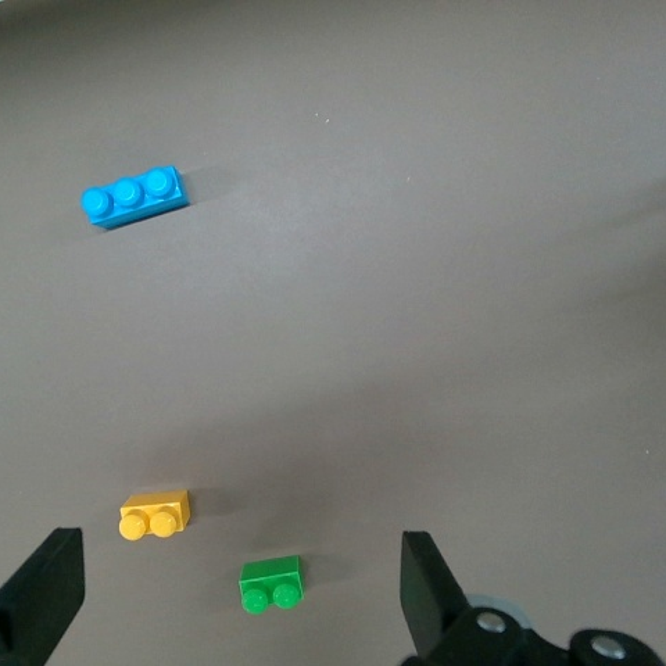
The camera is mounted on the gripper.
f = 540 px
**Question:** Suppose the small orange-yellow plastic block near (x=161, y=514) is rotated so it points at the green two-stud brick near (x=269, y=582). Does it then point right or left in the camera's view?
**Answer:** Right

**Question:** Which direction word would guide someone correctly about where the blue three-stud brick near (x=153, y=193) is relative to the green two-stud brick near (x=269, y=582), left or right?
**Answer:** Left

**Question:** Sorting by position in the frame with the highest in the image listed first, which of the blue three-stud brick near (x=153, y=193) or the small orange-yellow plastic block near (x=161, y=514) comes first?
**Answer:** The blue three-stud brick

**Question:** If you swept your eyes up from the bottom edge of the picture, which of the small orange-yellow plastic block near (x=161, y=514) or the blue three-stud brick near (x=153, y=193) would you come to first?
**Answer:** The small orange-yellow plastic block

